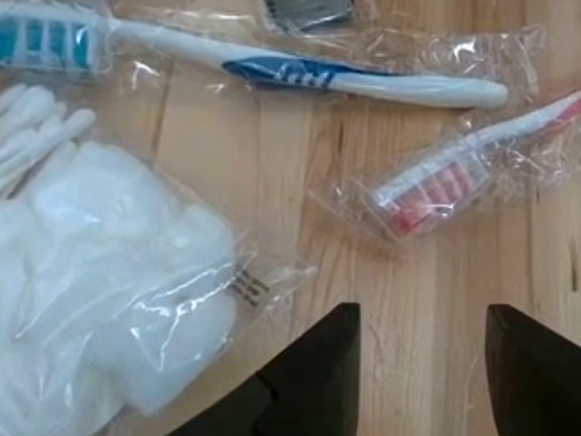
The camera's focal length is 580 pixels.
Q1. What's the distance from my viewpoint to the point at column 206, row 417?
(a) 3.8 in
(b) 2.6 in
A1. (b) 2.6 in

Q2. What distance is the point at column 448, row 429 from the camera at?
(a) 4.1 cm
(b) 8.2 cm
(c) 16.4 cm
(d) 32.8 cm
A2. (c) 16.4 cm

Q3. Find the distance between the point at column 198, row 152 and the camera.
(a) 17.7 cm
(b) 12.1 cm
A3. (a) 17.7 cm

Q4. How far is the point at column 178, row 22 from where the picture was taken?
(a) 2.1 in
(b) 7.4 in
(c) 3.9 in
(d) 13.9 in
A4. (b) 7.4 in

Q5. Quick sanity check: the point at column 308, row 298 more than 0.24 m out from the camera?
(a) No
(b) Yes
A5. (a) No

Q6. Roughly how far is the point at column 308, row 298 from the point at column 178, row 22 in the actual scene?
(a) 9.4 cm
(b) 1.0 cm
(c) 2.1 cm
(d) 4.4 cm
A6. (a) 9.4 cm

